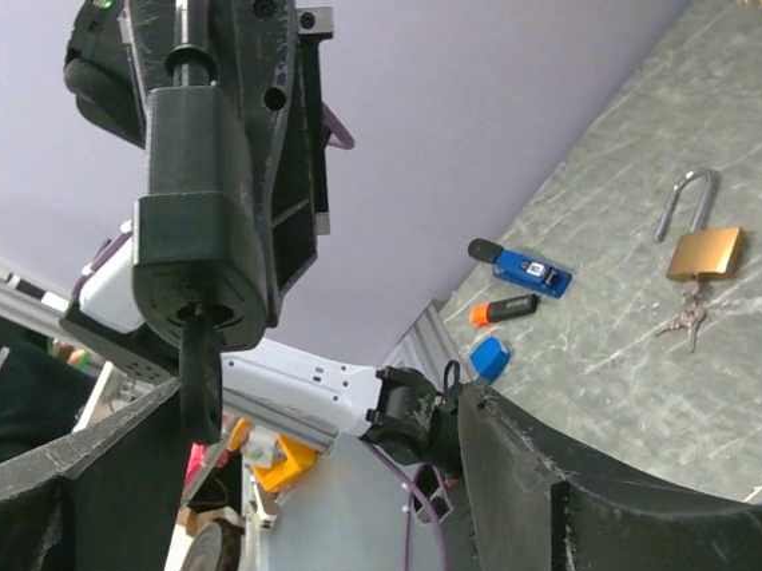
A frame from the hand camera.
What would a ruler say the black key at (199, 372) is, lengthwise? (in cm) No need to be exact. 3 centimeters
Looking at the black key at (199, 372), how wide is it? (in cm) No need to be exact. 1 centimeter
